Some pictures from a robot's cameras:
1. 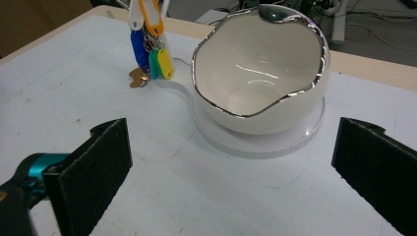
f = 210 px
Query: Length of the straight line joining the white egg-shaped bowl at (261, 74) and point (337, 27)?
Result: 147.8 cm.
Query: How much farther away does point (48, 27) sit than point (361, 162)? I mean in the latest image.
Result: 145.8 cm.
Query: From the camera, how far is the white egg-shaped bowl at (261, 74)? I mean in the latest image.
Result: 26.5 cm.
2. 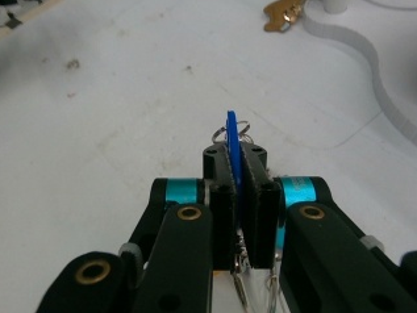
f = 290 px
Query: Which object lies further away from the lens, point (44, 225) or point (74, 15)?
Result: Point (74, 15).
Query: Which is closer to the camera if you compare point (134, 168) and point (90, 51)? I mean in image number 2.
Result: Point (134, 168).
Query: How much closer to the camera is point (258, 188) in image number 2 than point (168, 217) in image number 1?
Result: 12.6 cm.
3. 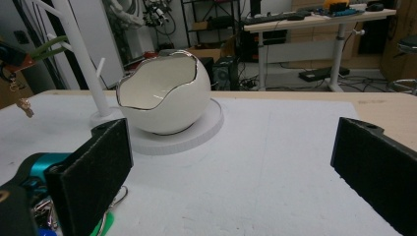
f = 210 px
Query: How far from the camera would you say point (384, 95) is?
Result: 37.3 cm.
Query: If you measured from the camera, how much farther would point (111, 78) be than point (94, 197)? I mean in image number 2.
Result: 7.9 cm.
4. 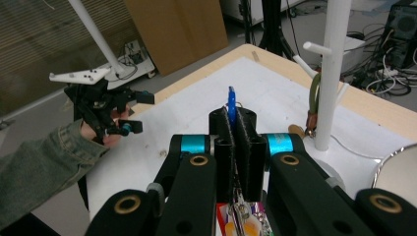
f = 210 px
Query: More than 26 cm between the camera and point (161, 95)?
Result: Yep.
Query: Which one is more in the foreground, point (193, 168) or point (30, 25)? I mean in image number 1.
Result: Point (193, 168).
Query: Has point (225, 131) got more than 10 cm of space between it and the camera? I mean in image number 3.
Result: Yep.
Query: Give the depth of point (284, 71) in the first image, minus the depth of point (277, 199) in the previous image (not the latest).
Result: 3.7 cm.
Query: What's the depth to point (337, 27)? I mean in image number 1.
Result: 139.4 cm.
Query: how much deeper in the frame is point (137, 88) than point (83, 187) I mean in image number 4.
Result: 144.2 cm.
